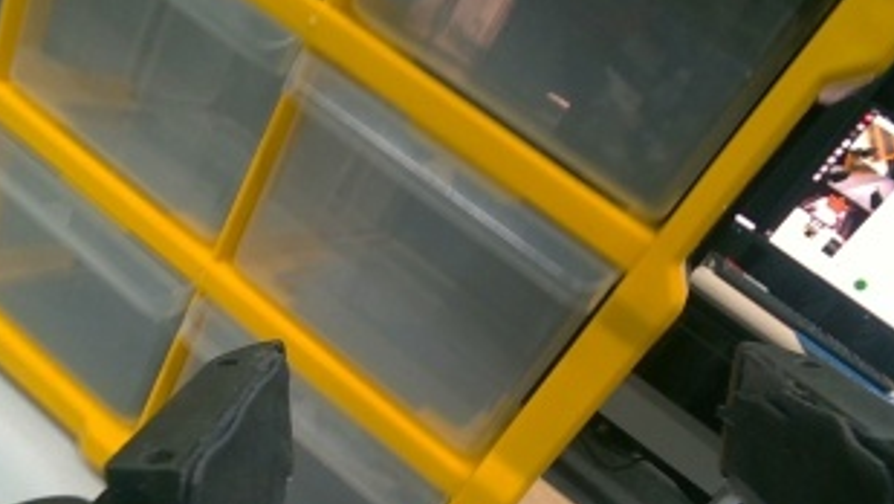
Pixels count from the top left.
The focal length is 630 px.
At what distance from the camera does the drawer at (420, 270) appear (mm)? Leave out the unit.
199
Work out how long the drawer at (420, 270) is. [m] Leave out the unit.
0.110
